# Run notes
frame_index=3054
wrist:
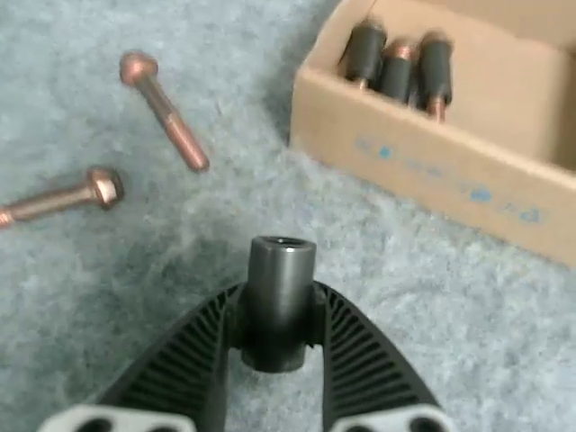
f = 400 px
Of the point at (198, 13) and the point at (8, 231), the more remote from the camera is the point at (198, 13).
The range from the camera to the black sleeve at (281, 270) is 11.4 cm.
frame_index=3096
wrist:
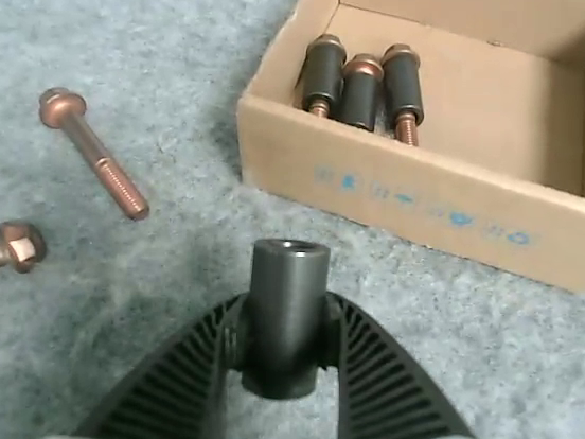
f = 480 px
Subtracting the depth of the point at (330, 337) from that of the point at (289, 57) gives 9.6 cm.
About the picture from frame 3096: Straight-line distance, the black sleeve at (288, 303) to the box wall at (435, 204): 8.4 cm.
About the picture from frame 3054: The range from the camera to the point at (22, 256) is 17.2 cm.
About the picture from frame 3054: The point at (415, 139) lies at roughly 16.2 cm from the camera.
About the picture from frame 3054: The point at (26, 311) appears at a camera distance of 16.3 cm.
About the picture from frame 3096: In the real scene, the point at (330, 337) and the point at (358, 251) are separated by 8.2 cm, point to point.
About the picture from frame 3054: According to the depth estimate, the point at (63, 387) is 15.2 cm from the camera.
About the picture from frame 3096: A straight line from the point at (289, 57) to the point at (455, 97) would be 9.3 cm long.
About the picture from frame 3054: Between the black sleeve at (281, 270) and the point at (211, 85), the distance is 14.4 cm.
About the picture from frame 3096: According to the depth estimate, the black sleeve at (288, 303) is 11.5 cm from the camera.
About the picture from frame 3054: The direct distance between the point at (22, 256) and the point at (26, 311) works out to 2.4 cm.
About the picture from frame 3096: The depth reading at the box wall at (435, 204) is 17.5 cm.
